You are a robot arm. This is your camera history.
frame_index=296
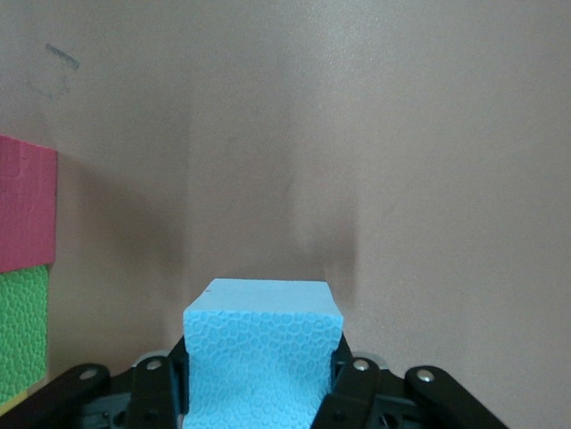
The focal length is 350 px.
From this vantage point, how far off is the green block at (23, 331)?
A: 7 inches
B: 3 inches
A
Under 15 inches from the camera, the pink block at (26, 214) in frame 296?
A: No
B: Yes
B
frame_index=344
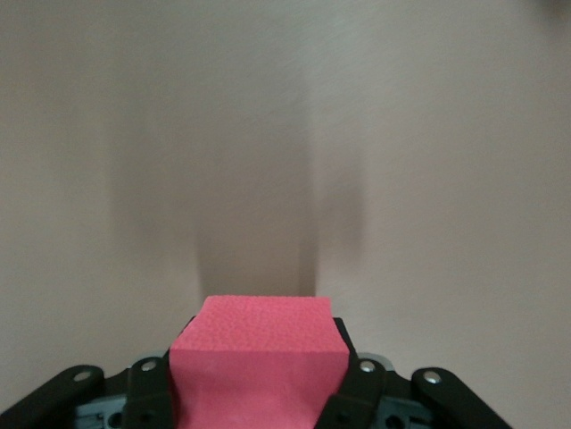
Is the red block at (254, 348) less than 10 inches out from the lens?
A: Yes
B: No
A
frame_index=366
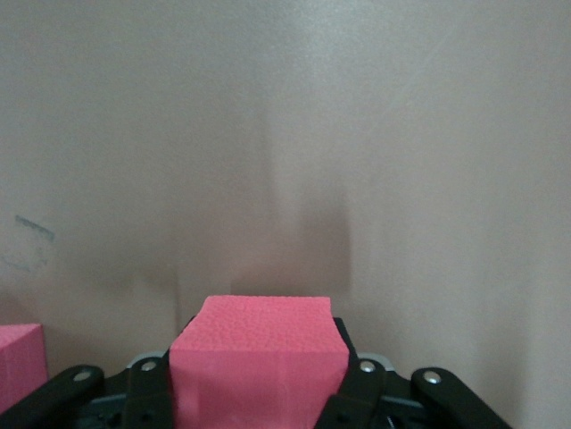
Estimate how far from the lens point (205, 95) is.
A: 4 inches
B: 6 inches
B
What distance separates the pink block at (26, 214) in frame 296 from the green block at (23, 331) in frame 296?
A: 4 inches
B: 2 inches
B
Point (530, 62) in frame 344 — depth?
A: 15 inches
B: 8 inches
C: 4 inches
B
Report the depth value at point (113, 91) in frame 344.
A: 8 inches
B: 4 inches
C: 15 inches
A
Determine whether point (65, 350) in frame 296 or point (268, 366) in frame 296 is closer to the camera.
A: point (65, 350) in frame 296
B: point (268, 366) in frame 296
B
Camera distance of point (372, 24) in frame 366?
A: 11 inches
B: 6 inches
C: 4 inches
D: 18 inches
B
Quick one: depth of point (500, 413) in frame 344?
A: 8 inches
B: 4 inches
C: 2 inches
A
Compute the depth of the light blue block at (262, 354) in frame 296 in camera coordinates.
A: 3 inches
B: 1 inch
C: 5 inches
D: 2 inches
C
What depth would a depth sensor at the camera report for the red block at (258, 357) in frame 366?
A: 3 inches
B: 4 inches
B
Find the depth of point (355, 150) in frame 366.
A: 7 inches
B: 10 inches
A
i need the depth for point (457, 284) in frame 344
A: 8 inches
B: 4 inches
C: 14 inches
A
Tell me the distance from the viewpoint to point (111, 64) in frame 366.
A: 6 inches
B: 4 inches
A
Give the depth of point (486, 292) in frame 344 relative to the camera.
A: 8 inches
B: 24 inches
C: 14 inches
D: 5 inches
A
